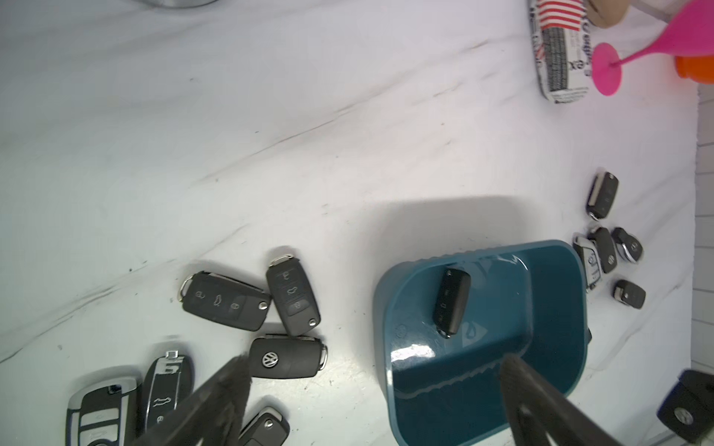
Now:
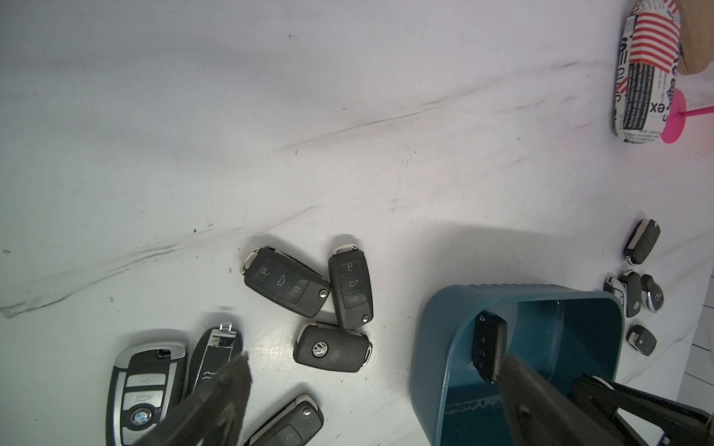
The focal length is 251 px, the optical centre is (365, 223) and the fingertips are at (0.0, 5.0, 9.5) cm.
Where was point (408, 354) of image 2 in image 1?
[370, 350]
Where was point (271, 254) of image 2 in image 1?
[205, 278]
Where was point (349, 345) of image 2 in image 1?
[299, 351]
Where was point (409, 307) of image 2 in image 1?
[361, 304]
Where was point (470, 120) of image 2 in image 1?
[388, 116]
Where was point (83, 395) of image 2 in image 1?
[45, 442]
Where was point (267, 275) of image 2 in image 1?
[203, 298]
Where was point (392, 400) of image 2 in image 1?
[364, 399]
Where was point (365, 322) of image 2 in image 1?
[313, 326]
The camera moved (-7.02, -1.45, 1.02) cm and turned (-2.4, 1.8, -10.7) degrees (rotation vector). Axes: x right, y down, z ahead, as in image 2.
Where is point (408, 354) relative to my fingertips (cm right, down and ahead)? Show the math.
Match in image 1: (370, 350)
Lens distortion: small
Corrected for the turn = (370, 350) rotated by (2.4, -1.8, 10.7) degrees = (340, 335)
Parallax in x = 340 - 408 = -68 px
Pixels from centre = 340 - 365 = -25 px
Depth = (focal length * move right - pixels from centre * move ahead) / parallax = (251 * (-7.02) - (-25) * 1.02) / (-68) = (-1762.02 - (-25.5)) / (-68) = -1736.52 / (-68) = 25.5 cm
Right of the camera ≈ 4.3 cm
Down from the camera ≈ 12.5 cm
Offset = (right, down, depth) - fingertips = (4.3, 12.5, 25.5) - (0.0, 5.0, 9.5) = (4.3, 7.5, 16.0) cm
If I closed now, would that point be between the fingertips? no
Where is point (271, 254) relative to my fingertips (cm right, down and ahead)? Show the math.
Match in image 1: (205, 278)
Lens distortion: small
Corrected for the turn = (205, 278) rotated by (2.4, -1.8, 10.7) degrees = (188, 236)
Parallax in x = 188 - 271 = -83 px
Pixels from centre = 188 - 365 = -177 px
Depth = (focal length * move right - pixels from centre * move ahead) / parallax = (251 * (-7.02) - (-177) * 1.02) / (-83) = (-1762.02 - (-180.54)) / (-83) = -1581.48 / (-83) = 19.1 cm
Right of the camera = (x - centre x) * depth / focal length = (271 - 365) * 19.1 / 251 = -7.2 cm
Down from the camera = (y - centre y) * depth / focal length = (254 - 223) * 19.1 / 251 = 2.4 cm
Offset = (right, down, depth) - fingertips = (-7.2, 2.4, 19.1) - (0.0, 5.0, 9.5) = (-7.2, -2.6, 9.6) cm
If I closed now, would that point be between the fingertips? no
